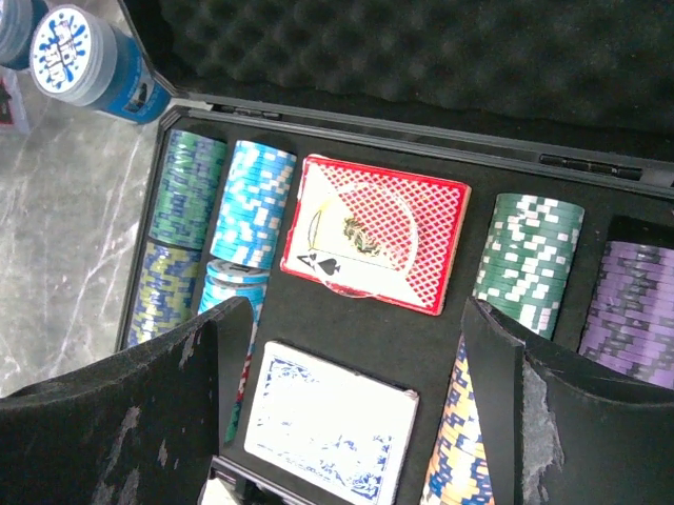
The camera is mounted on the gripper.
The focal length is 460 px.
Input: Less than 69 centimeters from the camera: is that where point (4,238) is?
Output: Yep.
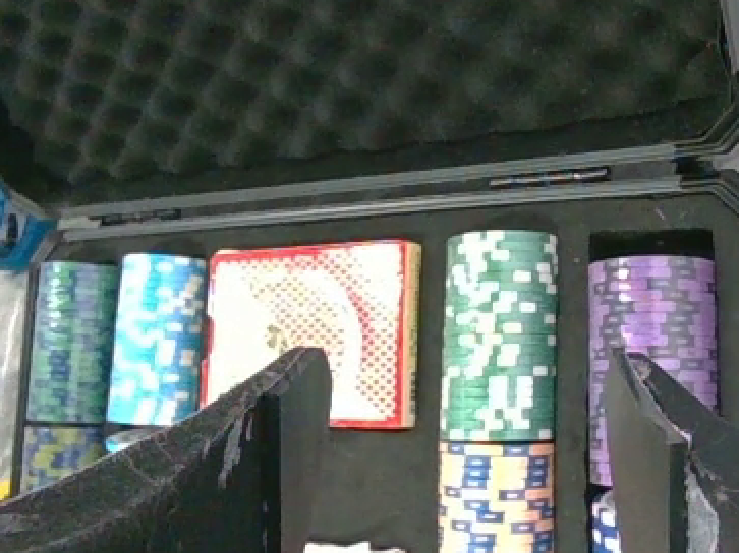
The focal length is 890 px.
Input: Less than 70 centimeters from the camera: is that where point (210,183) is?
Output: Yep.
